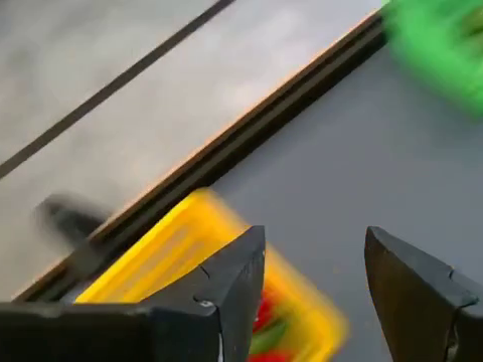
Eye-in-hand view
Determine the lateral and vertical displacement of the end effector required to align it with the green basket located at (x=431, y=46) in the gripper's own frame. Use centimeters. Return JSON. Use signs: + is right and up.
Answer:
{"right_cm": 9.5, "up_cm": 6.9}
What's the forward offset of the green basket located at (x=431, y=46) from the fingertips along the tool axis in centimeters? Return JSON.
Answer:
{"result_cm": 16.3}
